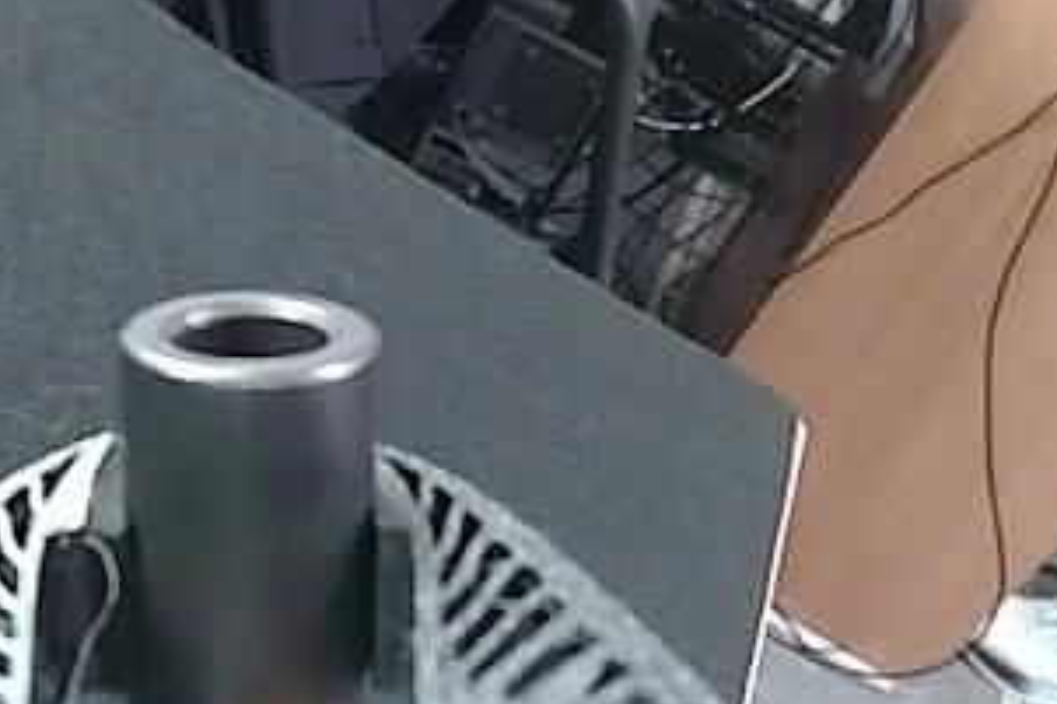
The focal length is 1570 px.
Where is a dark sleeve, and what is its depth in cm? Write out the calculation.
Position in the image: (243, 548)
Endpoints: (127, 555), (376, 555)
Size in the image = 376 - 127 = 249 px
Actual size ≈ 1.9 cm
Depth = focal length * actual size / size in the image = 1570 * 1.9 / 249 = 12.0 cm
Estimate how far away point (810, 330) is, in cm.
129.1
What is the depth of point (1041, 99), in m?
1.14
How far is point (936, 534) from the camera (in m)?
1.34
